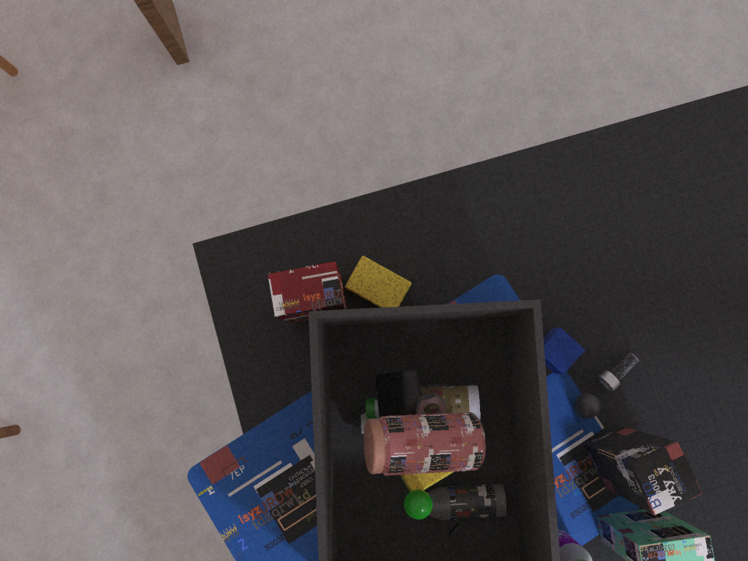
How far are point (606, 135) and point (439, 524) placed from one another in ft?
2.233

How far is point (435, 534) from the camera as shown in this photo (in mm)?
1101

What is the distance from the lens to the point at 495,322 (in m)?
1.136

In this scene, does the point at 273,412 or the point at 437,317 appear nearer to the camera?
the point at 437,317

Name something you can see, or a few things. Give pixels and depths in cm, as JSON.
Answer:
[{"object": "sponge", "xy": [377, 284], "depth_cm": 112.1}]

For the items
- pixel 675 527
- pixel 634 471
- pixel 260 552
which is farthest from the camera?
pixel 260 552

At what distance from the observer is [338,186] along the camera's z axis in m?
2.029

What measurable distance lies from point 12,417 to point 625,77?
197.3 centimetres

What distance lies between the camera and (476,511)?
1061mm

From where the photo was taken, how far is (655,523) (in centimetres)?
101.9

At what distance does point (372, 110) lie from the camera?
2053 mm

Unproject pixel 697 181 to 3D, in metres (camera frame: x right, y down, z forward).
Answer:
(0.528, -0.162, 1.165)

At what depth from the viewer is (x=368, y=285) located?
44.12 inches

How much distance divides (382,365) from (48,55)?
1.555 meters

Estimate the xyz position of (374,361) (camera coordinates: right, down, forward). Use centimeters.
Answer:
(0.1, 12.9, 112.9)

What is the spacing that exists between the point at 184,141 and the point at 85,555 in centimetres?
116.9

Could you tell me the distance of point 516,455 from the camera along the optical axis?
1.079 m
